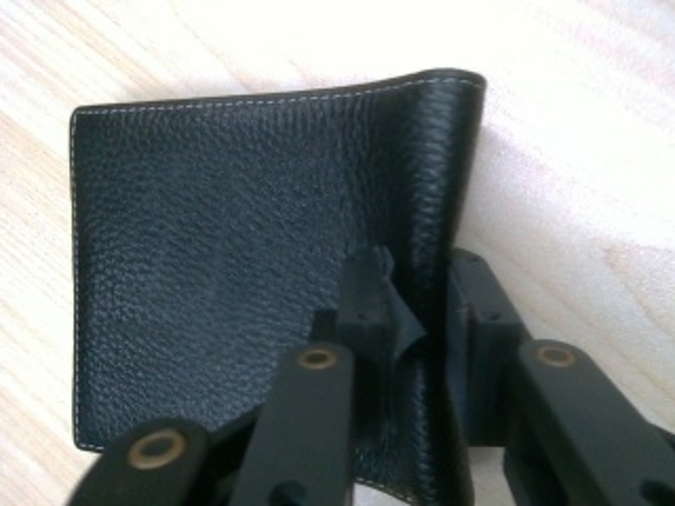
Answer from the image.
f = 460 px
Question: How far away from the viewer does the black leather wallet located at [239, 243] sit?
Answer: In this image, the depth of the black leather wallet located at [239, 243] is roughly 10.7 centimeters.

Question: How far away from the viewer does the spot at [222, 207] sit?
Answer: In this image, the depth of the spot at [222, 207] is roughly 10.6 centimeters.

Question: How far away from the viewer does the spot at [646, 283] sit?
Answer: In this image, the depth of the spot at [646, 283] is roughly 10.3 centimeters.

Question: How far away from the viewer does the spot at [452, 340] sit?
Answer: In this image, the depth of the spot at [452, 340] is roughly 8.4 centimeters.

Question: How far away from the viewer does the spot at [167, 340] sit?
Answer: In this image, the depth of the spot at [167, 340] is roughly 12.1 centimeters.

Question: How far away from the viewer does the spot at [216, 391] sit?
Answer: In this image, the depth of the spot at [216, 391] is roughly 11.7 centimeters.

